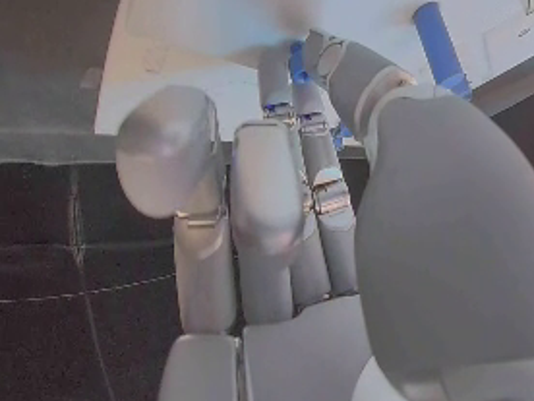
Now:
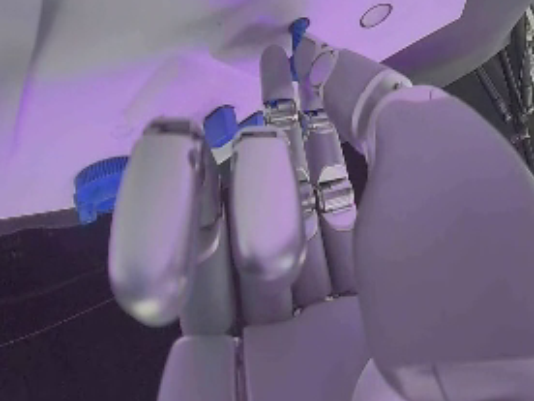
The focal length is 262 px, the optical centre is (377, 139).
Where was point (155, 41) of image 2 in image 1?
[470, 30]
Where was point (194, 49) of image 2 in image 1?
[478, 37]
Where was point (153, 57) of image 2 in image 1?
[463, 37]
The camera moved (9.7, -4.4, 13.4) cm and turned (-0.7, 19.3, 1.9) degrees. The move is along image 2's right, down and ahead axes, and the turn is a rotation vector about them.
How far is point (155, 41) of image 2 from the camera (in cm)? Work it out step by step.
Same point in image 1: (470, 30)
Lens distortion: too large to triangulate
Estimated depth ≈ 8.3 cm
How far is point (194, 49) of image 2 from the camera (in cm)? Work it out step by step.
Same point in image 1: (478, 37)
Lens distortion: too large to triangulate
Estimated depth ≈ 10.2 cm
